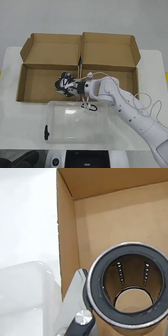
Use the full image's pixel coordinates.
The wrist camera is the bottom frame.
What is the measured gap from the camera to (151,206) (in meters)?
0.30

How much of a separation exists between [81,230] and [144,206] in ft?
0.36

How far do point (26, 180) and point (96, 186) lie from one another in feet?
0.54

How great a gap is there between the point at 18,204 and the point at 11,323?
8.61 inches

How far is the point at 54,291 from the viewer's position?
0.581 feet

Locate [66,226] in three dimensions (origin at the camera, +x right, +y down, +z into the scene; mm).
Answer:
(-23, -34, 276)

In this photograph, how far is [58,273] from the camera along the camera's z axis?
0.30 meters

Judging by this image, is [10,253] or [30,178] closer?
[10,253]

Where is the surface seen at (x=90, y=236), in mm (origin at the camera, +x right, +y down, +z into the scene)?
(8, -25, 308)

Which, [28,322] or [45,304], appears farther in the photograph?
[28,322]

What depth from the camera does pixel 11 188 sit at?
0.43 metres

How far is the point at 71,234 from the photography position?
286 millimetres

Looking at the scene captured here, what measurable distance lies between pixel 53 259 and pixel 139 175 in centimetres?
19.5

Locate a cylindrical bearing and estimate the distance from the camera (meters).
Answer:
(134, 316), 0.096 meters

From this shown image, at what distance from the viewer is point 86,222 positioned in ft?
1.06

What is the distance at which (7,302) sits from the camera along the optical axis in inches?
10.00

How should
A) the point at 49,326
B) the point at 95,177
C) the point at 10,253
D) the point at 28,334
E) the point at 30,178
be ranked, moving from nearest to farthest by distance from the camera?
1. the point at 49,326
2. the point at 28,334
3. the point at 95,177
4. the point at 10,253
5. the point at 30,178

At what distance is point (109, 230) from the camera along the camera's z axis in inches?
11.93
